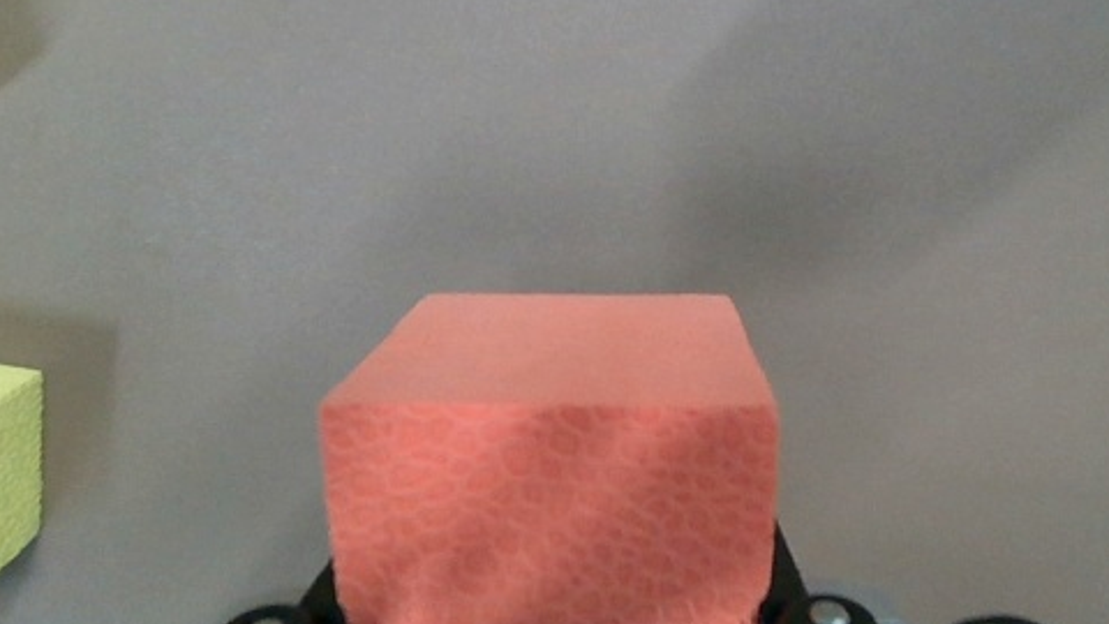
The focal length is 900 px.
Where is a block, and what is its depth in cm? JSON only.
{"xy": [555, 463], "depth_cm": 11.2}
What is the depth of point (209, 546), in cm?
29.1
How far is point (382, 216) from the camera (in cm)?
26.4
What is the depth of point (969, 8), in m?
0.249
